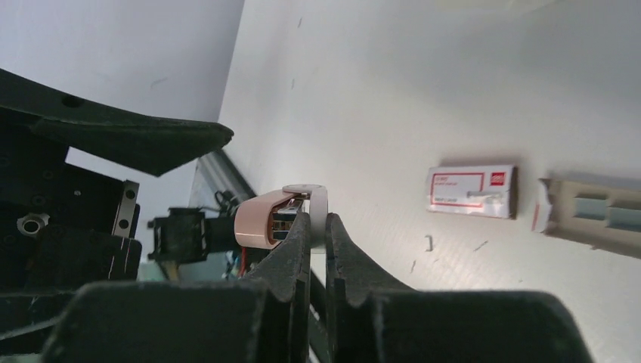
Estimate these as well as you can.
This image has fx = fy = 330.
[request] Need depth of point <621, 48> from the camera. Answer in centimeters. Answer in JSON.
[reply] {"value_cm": 19.0}
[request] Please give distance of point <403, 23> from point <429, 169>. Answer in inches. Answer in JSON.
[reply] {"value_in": 6.0}
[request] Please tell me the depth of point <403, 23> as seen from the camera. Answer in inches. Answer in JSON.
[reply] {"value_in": 12.6}
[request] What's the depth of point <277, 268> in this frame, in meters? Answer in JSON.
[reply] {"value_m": 0.084}
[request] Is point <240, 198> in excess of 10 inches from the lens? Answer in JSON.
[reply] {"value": true}
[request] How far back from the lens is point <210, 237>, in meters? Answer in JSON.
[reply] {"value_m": 0.533}
